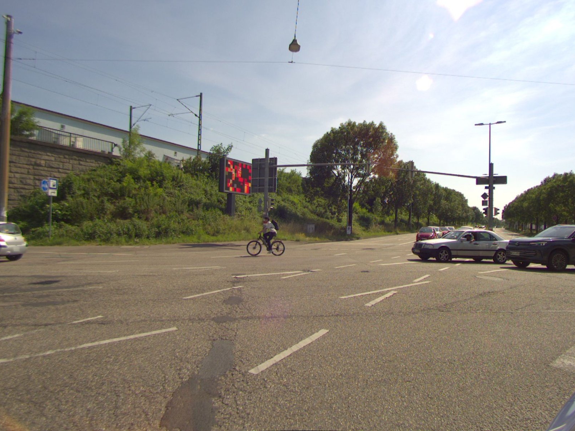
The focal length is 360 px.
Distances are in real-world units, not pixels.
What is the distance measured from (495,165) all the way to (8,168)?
33279 mm

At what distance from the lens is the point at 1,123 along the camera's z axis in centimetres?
1926

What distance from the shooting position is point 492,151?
96.6ft

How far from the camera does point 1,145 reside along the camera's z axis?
758 inches

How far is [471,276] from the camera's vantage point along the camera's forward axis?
29.9 feet

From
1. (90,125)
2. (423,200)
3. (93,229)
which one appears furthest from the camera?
(423,200)

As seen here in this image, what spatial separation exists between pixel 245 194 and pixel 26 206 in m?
15.6

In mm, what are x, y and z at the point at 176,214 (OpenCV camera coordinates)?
(-7740, -51, 25445)

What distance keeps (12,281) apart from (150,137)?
59912mm

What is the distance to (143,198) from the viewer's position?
25337 mm

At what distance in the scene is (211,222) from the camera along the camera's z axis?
27032 mm

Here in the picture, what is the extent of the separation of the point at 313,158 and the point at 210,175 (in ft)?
38.1

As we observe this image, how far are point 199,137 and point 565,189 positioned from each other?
4275 cm

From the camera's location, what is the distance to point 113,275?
371 inches

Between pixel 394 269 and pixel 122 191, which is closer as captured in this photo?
pixel 394 269

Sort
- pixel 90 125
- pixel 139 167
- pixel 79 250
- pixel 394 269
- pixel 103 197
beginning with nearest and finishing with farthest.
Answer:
pixel 394 269, pixel 79 250, pixel 103 197, pixel 139 167, pixel 90 125

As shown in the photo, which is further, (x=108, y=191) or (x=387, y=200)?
(x=387, y=200)

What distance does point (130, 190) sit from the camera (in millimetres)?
25810

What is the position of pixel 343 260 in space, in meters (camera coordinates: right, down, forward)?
(2.24, 1.72, 14.13)

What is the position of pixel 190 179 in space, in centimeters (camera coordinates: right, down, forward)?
(-881, -318, 3300)

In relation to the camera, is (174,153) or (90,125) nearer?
(90,125)

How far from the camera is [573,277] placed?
9.54 meters

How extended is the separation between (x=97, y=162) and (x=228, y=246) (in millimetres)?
13803
